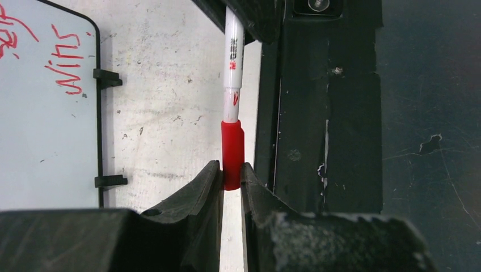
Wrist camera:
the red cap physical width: 1.2 cm
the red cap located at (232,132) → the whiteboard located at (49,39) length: 30.1 cm
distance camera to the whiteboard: 29.3 cm
